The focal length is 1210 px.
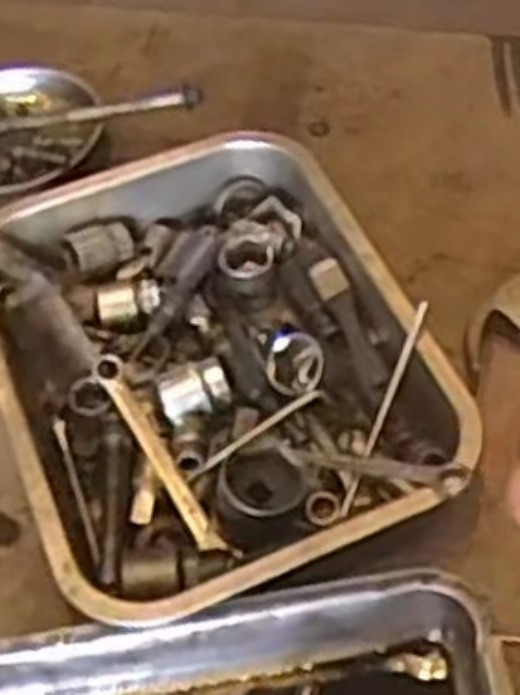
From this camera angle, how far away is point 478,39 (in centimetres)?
108.6

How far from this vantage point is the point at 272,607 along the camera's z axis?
0.699 m

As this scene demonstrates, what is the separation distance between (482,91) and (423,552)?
1.510ft

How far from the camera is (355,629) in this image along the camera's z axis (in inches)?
27.96

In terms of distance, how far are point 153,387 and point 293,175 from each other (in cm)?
20.6

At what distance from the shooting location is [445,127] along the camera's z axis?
1.024 metres

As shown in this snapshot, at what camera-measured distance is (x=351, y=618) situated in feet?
2.311

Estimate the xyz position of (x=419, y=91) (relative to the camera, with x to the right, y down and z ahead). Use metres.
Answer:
(0.142, -0.229, 1.062)

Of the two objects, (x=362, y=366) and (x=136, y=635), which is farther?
(x=362, y=366)

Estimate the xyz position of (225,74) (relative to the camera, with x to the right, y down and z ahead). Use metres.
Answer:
(-0.032, -0.255, 1.125)

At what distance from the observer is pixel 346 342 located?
851 mm

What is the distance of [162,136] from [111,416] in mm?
319

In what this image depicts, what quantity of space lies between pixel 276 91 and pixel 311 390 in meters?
0.397

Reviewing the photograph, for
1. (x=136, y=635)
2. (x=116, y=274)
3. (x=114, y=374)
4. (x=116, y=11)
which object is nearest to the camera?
(x=136, y=635)

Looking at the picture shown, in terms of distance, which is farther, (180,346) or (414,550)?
(180,346)

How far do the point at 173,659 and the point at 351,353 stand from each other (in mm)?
247

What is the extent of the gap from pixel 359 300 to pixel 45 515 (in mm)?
261

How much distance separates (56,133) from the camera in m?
1.026

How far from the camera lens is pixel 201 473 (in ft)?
2.586

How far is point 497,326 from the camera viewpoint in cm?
85.4

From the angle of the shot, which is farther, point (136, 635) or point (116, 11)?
point (116, 11)

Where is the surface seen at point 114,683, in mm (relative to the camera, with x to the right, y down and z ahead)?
(-81, 190, 717)

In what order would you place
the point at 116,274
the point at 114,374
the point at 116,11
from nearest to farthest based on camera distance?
the point at 114,374 < the point at 116,274 < the point at 116,11
